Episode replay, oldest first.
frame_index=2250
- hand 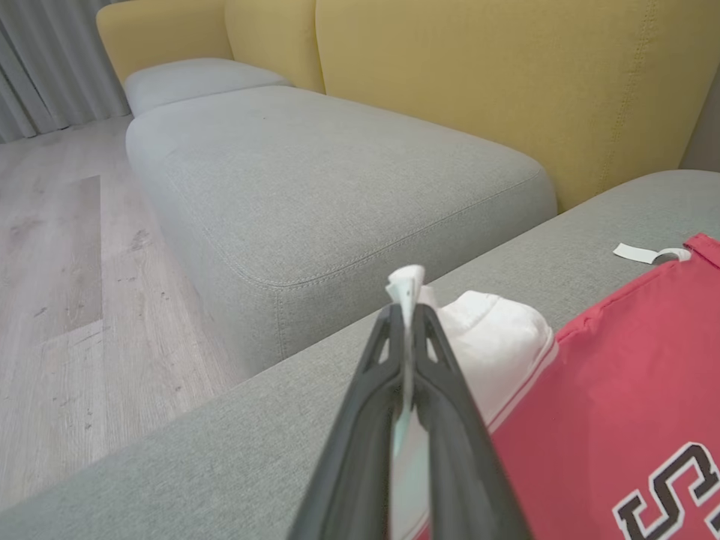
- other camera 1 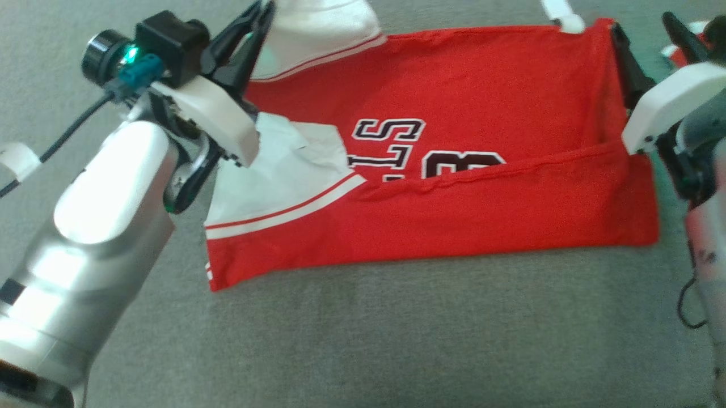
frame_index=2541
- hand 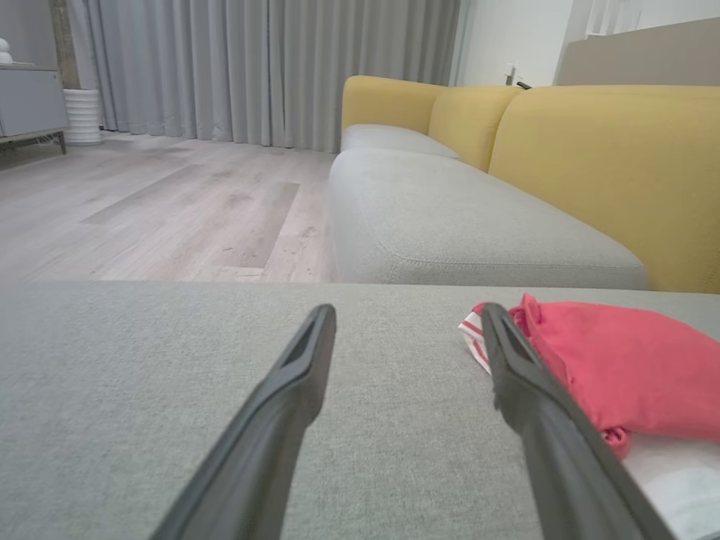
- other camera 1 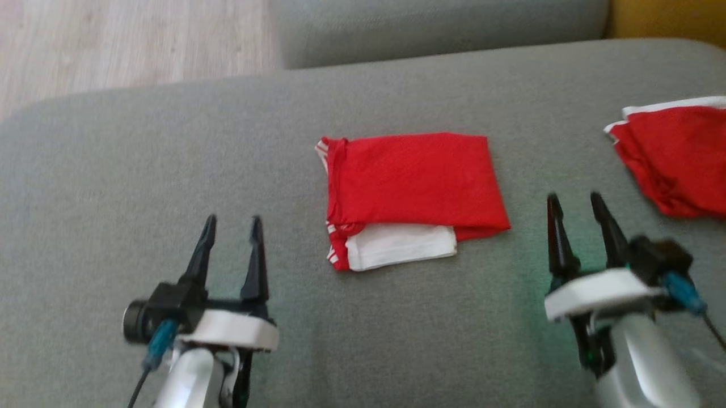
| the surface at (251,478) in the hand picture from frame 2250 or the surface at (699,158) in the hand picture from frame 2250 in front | The surface at (251,478) in the hand picture from frame 2250. |
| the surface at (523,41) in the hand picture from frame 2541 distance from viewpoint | 192.9 cm. |
